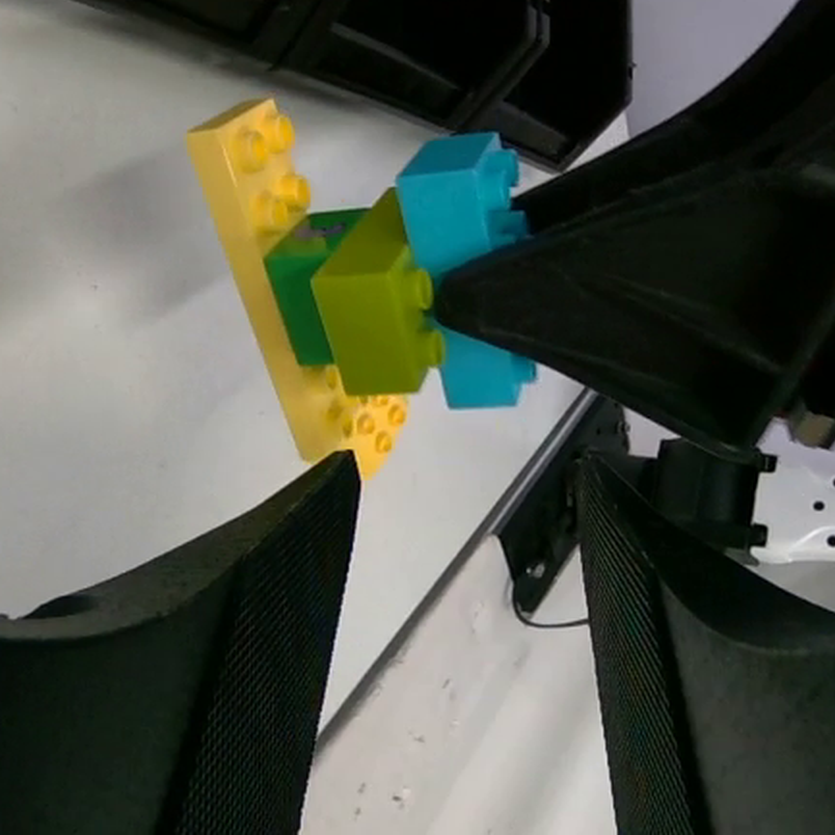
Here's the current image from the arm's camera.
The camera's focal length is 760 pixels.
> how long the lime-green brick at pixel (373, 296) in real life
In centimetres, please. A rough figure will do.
4 cm
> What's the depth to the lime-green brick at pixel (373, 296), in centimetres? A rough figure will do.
16 cm
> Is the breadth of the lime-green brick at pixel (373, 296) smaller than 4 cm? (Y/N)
Y
